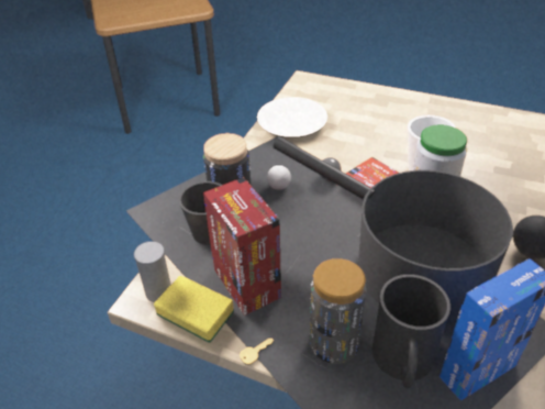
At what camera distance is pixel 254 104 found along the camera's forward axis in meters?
2.38

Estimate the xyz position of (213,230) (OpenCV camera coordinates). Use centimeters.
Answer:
(-8.3, 3.6, 77.3)

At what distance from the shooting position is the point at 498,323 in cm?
60.0

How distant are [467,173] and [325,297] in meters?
0.50

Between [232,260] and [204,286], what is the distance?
0.12 m

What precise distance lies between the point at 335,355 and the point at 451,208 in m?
0.31

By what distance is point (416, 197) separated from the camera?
0.88m

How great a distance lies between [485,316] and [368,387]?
0.19 meters

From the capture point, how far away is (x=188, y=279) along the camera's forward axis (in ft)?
2.66

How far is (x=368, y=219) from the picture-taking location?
84.9cm

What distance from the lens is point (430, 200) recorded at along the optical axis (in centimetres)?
87.7

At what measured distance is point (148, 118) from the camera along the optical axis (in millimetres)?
2325

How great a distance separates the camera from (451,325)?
774 millimetres

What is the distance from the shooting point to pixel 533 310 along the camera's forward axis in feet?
2.08

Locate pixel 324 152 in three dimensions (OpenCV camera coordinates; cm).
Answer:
(10.2, -10.2, 107.5)

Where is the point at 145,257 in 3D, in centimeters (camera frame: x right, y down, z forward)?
(-17.7, 7.4, 76.2)
